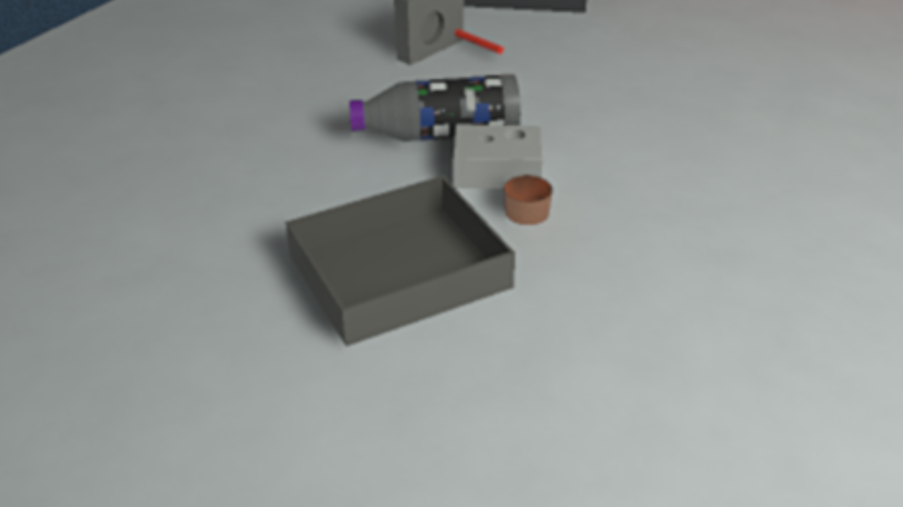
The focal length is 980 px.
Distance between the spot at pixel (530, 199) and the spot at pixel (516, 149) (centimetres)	5
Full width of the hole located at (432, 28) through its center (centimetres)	4
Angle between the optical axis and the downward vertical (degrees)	52
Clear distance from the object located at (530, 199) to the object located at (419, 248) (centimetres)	4
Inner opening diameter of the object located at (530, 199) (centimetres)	4
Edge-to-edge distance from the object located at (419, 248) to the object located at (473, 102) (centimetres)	9
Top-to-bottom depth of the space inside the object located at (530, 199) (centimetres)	2
